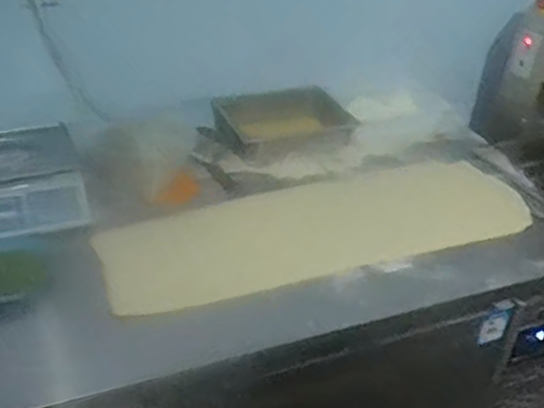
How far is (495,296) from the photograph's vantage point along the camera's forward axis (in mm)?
1411

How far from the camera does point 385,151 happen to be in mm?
1758

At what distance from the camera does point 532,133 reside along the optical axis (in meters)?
1.843

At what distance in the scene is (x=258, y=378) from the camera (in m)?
1.258

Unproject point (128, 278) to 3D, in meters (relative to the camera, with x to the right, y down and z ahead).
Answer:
(-0.301, 0.156, 1.389)

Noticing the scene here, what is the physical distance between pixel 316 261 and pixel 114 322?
0.492 metres

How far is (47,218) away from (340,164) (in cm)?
73.2

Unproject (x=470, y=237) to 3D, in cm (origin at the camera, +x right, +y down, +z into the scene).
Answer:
(45.3, 7.7, 156.3)

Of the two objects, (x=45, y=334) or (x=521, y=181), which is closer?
(x=45, y=334)

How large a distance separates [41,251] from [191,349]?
0.442m

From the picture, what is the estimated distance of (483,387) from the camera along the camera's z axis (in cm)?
157.5

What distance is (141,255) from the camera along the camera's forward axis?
4.664ft

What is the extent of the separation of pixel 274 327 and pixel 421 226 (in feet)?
1.698

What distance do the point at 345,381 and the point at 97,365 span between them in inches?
19.88

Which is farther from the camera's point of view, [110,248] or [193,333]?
[110,248]

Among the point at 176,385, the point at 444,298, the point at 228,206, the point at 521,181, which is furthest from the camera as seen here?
the point at 521,181

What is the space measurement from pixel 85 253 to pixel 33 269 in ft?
0.427

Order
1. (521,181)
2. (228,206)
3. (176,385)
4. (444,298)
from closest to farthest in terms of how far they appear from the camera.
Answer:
(176,385), (444,298), (228,206), (521,181)

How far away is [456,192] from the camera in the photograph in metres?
1.636

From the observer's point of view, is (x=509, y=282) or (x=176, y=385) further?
(x=509, y=282)

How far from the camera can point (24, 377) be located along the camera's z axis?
1.166 metres

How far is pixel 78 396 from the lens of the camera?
1.145 metres

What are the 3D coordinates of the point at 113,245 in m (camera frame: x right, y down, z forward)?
(-0.339, 0.089, 1.419)
